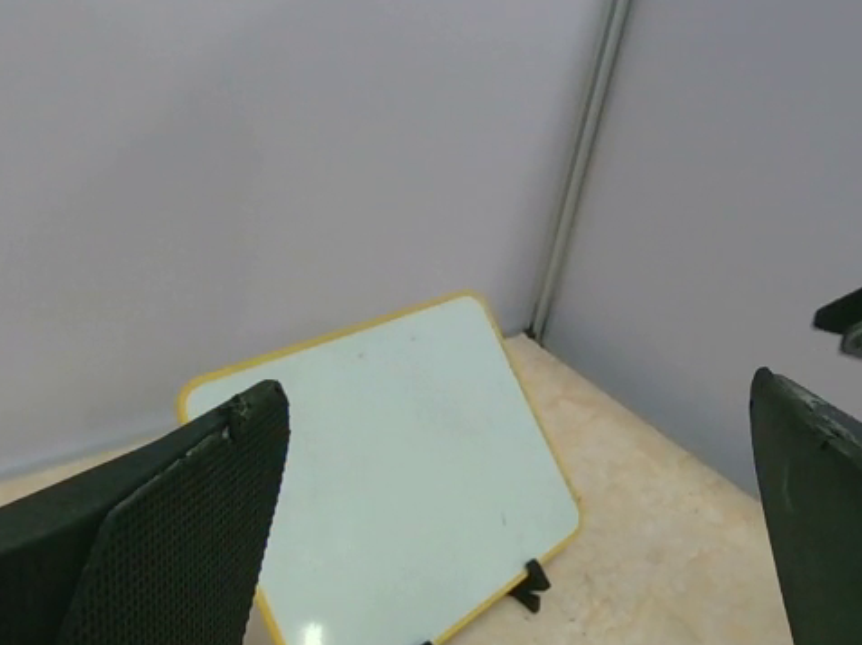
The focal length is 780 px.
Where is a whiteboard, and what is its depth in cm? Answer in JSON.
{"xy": [429, 499], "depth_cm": 70.0}
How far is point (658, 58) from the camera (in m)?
1.042
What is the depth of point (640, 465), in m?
0.984
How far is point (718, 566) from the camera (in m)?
0.850
